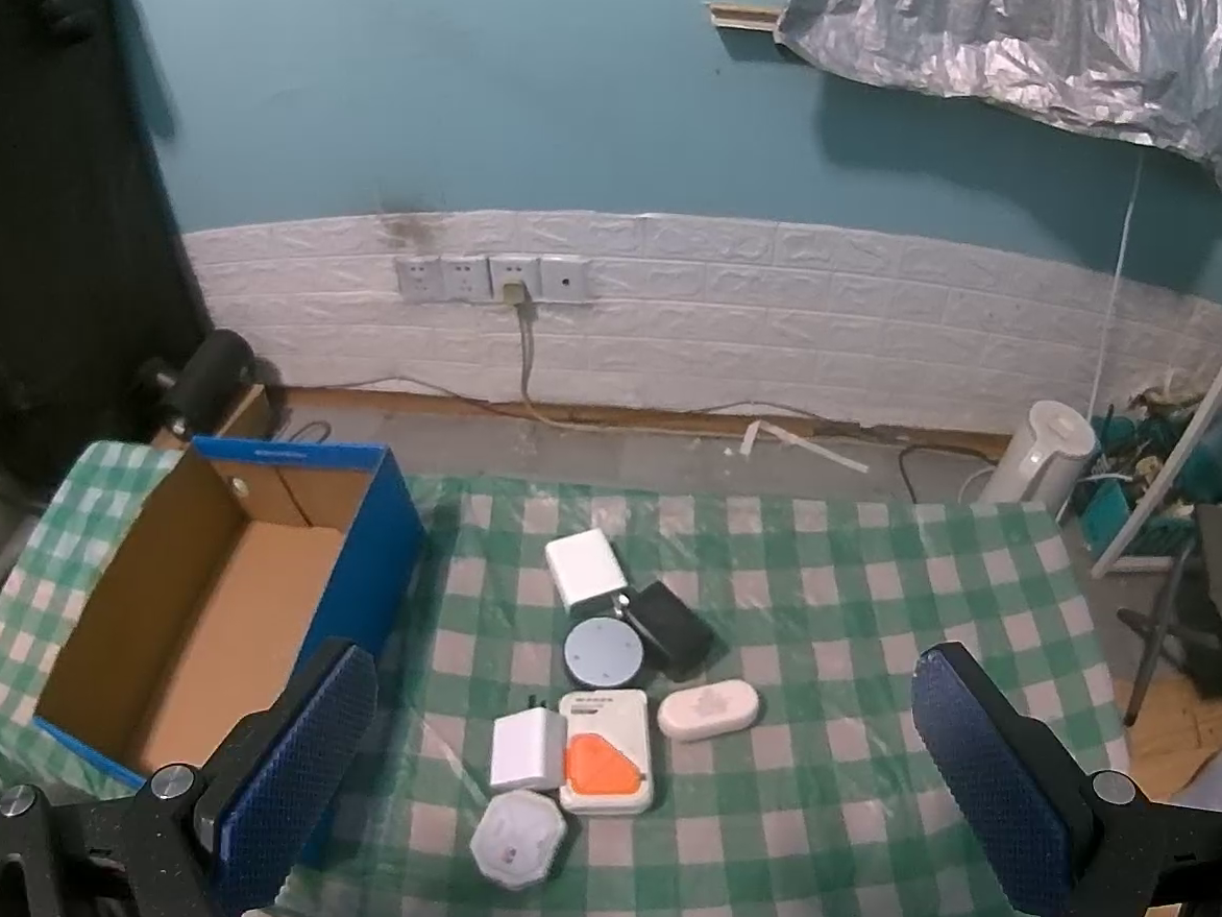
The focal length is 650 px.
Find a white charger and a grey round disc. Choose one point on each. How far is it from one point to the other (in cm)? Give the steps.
White charger: pixel (582, 572), depth ≈ 50.0 cm
Grey round disc: pixel (599, 651), depth ≈ 45.6 cm
Gap across the image ≈ 5.4 cm
Depth gap = 50.0 - 45.6 = 4.4 cm
Total distance = √(gap across the image² + depth gap²) = √(5.4² + 4.4²) = 7.0 cm
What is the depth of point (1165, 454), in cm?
97.7
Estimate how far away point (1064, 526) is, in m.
1.03
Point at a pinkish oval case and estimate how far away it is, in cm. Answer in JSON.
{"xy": [708, 710], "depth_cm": 42.8}
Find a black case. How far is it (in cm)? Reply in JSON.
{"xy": [675, 623], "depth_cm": 46.3}
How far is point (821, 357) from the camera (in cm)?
105.3
